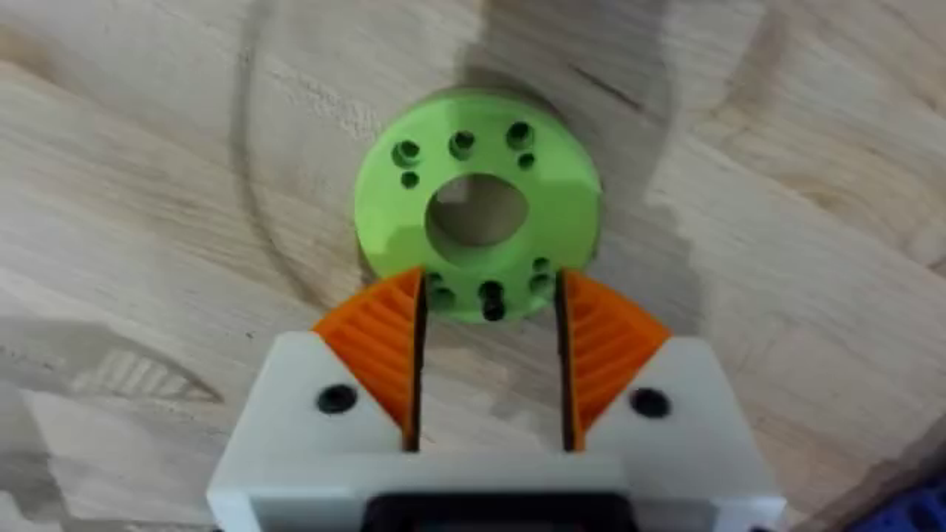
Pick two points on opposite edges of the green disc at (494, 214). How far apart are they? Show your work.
Physical size ≈ 8.1 cm
Opposite edges: (380, 137), (571, 266)
Size in the image = √((571 - 380)² + (266 - 137)²) = 230 px
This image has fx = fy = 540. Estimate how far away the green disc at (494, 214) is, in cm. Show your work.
Depth = focal length × physical size / size in the image = 540 × 8.1 / 230 = 19.0 cm
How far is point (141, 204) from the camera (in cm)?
21.2
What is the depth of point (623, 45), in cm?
18.1
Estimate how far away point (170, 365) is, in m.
0.251
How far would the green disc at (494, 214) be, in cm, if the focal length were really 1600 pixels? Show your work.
Depth = focal length × physical size / size in the image = 1600 × 8.1 / 230 = 56.3 cm
